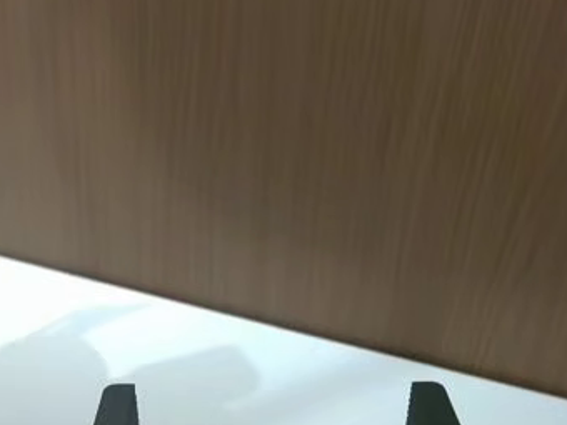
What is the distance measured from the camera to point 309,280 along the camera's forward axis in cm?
45.5

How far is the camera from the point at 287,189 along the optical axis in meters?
0.435

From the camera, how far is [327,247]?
441 millimetres

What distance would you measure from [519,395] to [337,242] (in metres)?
0.151

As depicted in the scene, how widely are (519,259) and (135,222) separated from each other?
26.4 cm

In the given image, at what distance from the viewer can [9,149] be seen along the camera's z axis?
0.493 metres

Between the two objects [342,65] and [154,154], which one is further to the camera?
[154,154]

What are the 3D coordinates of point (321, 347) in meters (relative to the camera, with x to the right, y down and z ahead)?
(0.025, 0.094, 0.452)

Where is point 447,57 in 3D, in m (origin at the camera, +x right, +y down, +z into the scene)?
(0.090, -0.085, 0.375)

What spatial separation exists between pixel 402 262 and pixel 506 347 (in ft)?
0.283

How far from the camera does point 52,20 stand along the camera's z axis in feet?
1.451

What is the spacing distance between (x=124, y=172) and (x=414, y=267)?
0.213m

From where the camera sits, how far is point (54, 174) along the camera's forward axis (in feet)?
1.601

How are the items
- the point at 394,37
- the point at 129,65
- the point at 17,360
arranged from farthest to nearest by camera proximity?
the point at 129,65 > the point at 17,360 > the point at 394,37

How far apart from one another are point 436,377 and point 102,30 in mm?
317

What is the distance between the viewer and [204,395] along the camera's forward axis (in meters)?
0.393

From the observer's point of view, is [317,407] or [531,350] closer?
[317,407]

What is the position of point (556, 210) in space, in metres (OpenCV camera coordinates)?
(0.155, 0.000, 0.387)

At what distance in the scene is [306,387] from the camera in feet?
1.344

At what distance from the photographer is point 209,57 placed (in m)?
0.418

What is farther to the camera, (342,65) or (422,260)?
(422,260)

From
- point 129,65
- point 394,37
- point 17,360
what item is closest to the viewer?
point 394,37

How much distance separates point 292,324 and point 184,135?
0.154m
